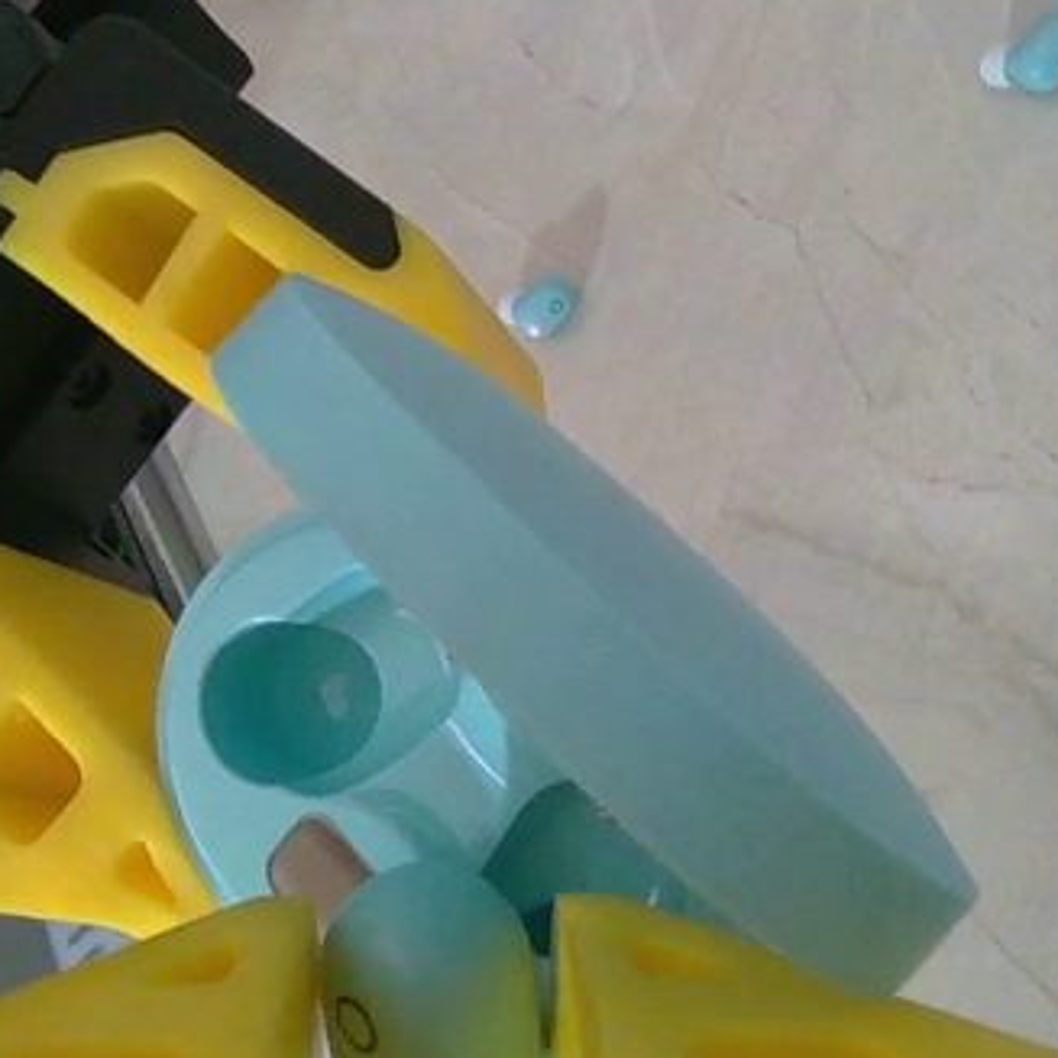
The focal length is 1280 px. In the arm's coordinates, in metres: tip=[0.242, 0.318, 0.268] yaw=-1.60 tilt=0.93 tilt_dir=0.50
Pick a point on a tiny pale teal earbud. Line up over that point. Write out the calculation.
Tiny pale teal earbud: at (1053, 56)
Going straight down, the gripper lands at: (435, 962)
Offset right in the image ≈ 0.032 m
Offset up in the image ≈ 0.210 m
Image right, in the arm's axes = (cos(yaw), sin(yaw)) = (cos(-1.60), sin(-1.60)) = (-0.029, -1.000)
Image up, in the arm's axes = (-sin(yaw), cos(yaw)) = (1.000, -0.029)
Move = offset right × image right + offset up × image up = 0.032 × (-0.029, -1.000) + 0.210 × (1.000, -0.029) = (0.209, -0.038) m
New position = tip + move = (0.242, 0.318) + (0.209, -0.038) = (0.451, 0.280) m
Distance to move = √(0.209² + (-0.038)²) = 0.212 m
Already lined up (within 0.02 m)? 0.212 ≥ 0.02, so no
